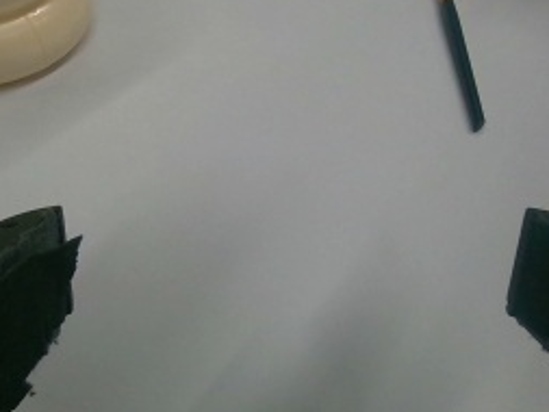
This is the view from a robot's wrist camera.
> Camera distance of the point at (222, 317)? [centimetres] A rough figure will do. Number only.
16
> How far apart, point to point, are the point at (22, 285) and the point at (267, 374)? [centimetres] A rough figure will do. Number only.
10
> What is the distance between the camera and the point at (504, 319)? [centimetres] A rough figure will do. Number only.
17
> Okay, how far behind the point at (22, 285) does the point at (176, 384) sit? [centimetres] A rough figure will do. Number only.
7
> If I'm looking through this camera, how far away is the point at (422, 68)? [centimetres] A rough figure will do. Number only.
26
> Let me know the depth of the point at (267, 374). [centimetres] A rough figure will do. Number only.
15
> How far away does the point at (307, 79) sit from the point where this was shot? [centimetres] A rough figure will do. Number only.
24
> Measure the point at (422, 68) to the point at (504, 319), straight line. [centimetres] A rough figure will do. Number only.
14
